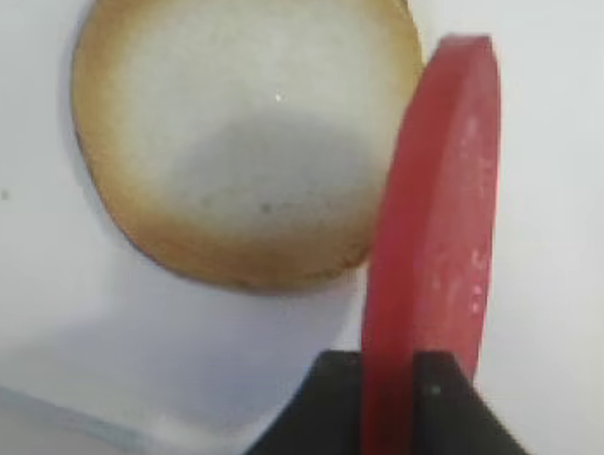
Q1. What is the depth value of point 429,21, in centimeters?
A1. 23.3

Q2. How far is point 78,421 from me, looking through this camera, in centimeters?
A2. 24.2

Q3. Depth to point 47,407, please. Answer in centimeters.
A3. 24.1

